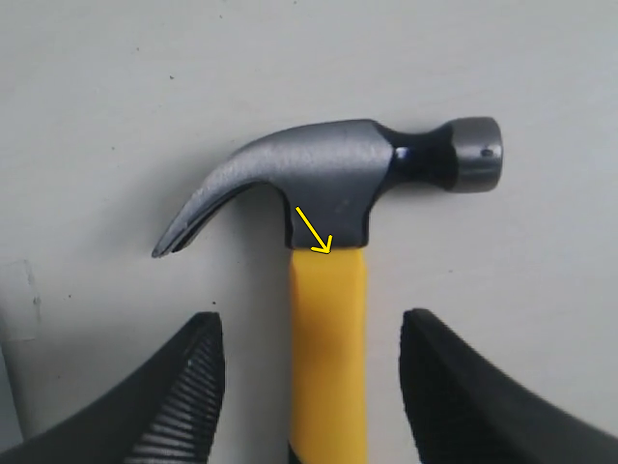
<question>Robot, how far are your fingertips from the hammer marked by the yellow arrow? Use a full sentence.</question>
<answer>The distance separating the hammer marked by the yellow arrow from the fingertips is 3.6 cm.</answer>
